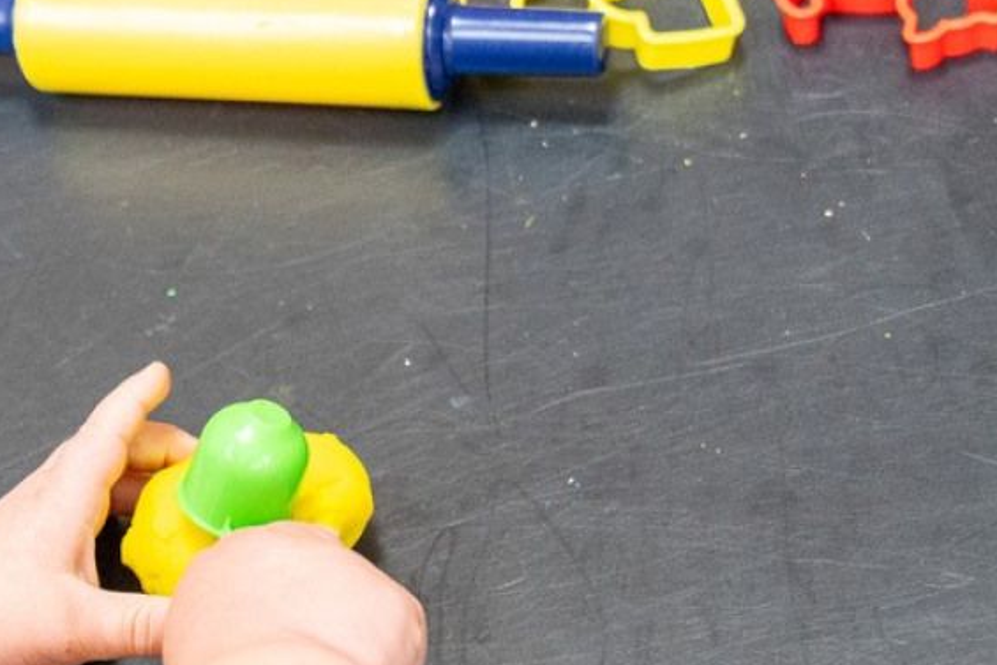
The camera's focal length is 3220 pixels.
I want to know how far the yellow rolling pin at [246, 29] is from the camera.
A: 1969 mm B: 908 mm C: 4273 mm D: 9270 mm
-> B: 908 mm
Please give distance of the yellow rolling pin at [246, 29] from the yellow play dough at [184, 538].
A: 360 mm B: 181 mm
-> B: 181 mm
Estimate the distance that separates the point at [630, 574] and the point at [576, 401].
A: 124 mm B: 60 mm C: 259 mm
-> B: 60 mm
What depth does the camera see the yellow play dough at [184, 538] at?
A: 798 mm B: 443 mm
-> A: 798 mm
What's the depth of the point at [92, 464] in this frame?
A: 1444 mm B: 816 mm
-> B: 816 mm
What is the distance between the camera and the point at [630, 574]?
A: 797 mm B: 386 mm
-> A: 797 mm
camera to the point at [576, 401] distance pls
A: 835 mm B: 1475 mm C: 2605 mm
-> A: 835 mm
